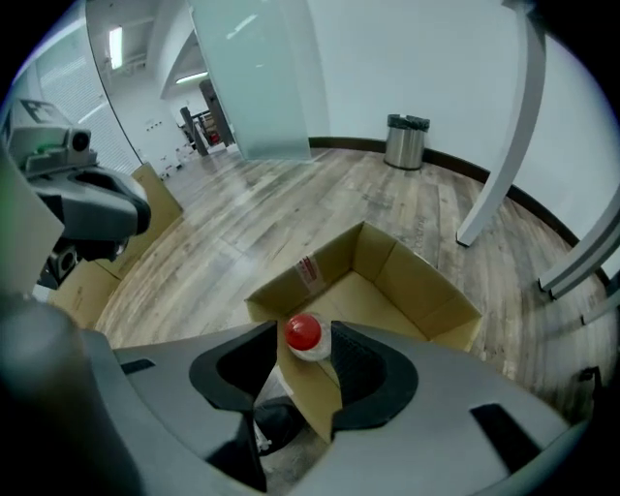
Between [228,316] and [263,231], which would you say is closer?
[228,316]

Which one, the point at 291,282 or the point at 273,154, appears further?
the point at 273,154

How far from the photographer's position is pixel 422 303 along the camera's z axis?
23.7 centimetres

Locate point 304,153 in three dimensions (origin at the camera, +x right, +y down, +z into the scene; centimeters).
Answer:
(-3.2, -69.6, 94.4)

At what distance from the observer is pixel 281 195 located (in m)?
0.72

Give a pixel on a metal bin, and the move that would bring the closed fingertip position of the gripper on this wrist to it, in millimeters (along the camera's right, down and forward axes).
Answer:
(408, 141), offset (534, -630, 480)

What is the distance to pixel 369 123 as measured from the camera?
0.79 meters

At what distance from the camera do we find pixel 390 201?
553 millimetres

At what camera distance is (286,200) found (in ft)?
2.22

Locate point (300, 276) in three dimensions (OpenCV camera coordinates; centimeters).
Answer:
(-1.6, 5.2, 28.4)

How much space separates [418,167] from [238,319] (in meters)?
1.13

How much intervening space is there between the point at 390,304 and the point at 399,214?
35.9 centimetres

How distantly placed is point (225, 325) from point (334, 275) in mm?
338

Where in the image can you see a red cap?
(303, 332)

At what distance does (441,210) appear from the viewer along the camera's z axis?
481 millimetres

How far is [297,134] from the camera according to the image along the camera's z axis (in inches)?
33.51

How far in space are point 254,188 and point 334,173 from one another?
488mm

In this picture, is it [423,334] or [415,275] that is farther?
[423,334]

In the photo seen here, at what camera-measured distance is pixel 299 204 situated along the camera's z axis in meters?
0.63
